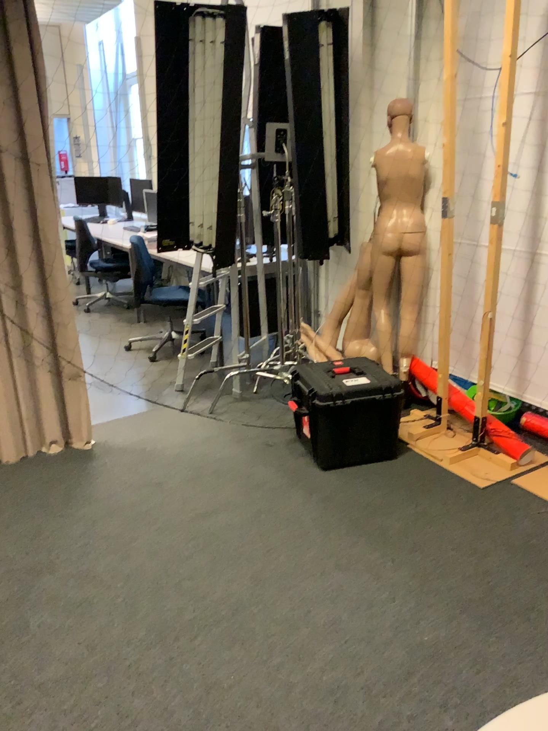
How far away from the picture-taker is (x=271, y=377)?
418cm

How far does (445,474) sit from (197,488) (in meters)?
1.19

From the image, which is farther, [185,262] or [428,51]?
[185,262]

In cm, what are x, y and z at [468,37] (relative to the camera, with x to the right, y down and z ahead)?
(101, -166, 315)

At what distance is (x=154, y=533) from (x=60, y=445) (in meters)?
1.03

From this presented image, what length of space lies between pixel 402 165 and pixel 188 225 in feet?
4.20

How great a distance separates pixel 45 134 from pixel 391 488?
2.31m

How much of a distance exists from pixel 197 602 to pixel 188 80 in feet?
8.67

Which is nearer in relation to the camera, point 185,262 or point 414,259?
point 414,259

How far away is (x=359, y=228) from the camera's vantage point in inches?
162

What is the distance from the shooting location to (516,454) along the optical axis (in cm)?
298

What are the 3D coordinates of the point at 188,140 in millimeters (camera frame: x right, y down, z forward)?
(-475, -1222, 3410)

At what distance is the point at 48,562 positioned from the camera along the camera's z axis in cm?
237

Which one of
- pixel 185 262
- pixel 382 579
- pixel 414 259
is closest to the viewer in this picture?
pixel 382 579

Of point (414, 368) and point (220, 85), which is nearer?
point (220, 85)

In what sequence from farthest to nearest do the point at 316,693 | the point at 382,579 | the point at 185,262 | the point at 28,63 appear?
the point at 185,262, the point at 28,63, the point at 382,579, the point at 316,693

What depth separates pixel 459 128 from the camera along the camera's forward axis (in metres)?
3.27

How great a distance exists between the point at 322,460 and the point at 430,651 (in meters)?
1.18

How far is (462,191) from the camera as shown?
3232 millimetres

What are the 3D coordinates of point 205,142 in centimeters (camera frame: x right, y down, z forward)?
(-38, -121, 342)

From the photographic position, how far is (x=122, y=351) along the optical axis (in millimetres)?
4719

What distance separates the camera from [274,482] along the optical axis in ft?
9.55

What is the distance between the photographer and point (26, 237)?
294cm
